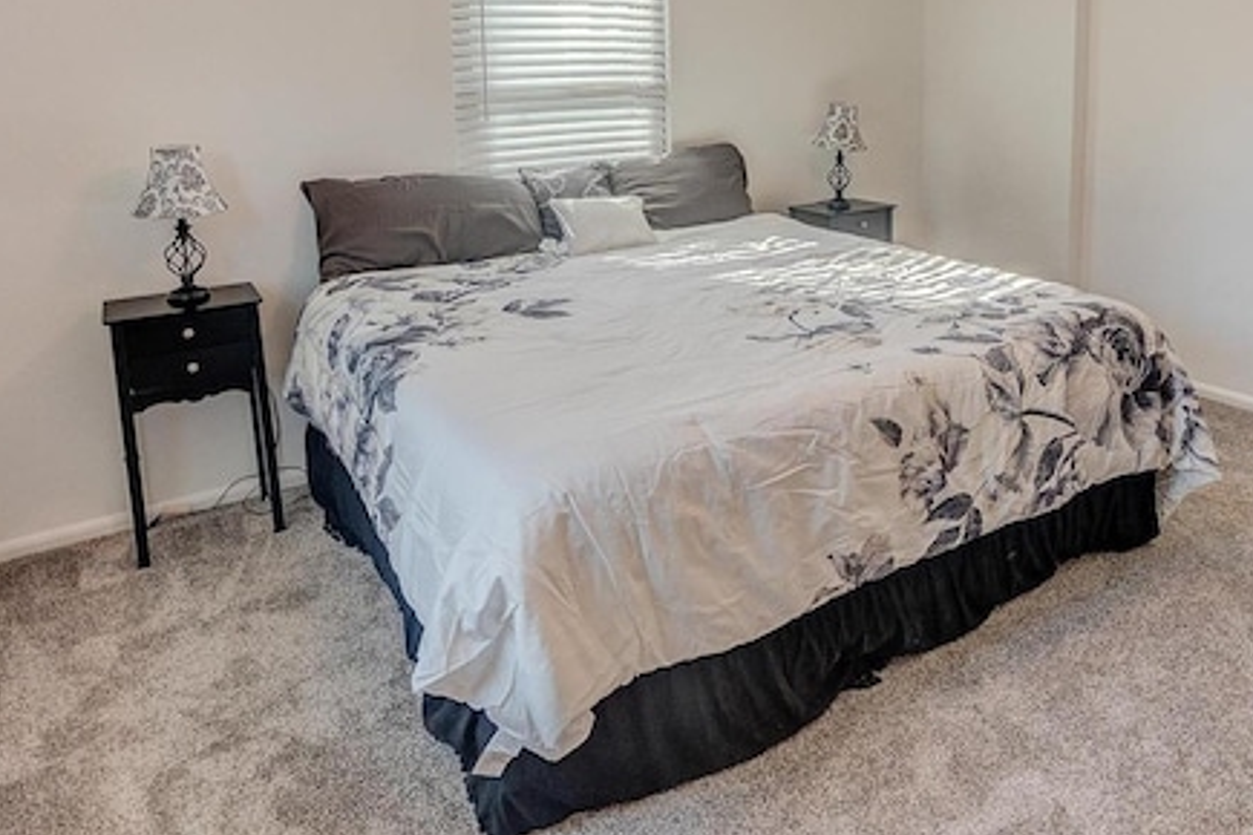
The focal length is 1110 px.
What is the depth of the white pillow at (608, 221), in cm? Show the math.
Endpoints: (559, 241), (655, 236)
Physical size ≈ 32.4 cm
Apparent size = √((655 − 559)² + (241 − 236)²) = 96 px
Depth = focal length × physical size ÷ apparent size = 1110 × 32.4 ÷ 96 = 374.6 cm
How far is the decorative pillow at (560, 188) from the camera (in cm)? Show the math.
Endpoints: (519, 179), (611, 179)
Physical size ≈ 32.4 cm
Apparent size = 611 − 519 = 92 px
Depth = focal length × physical size ÷ apparent size = 1110 × 32.4 ÷ 92 = 390.9 cm
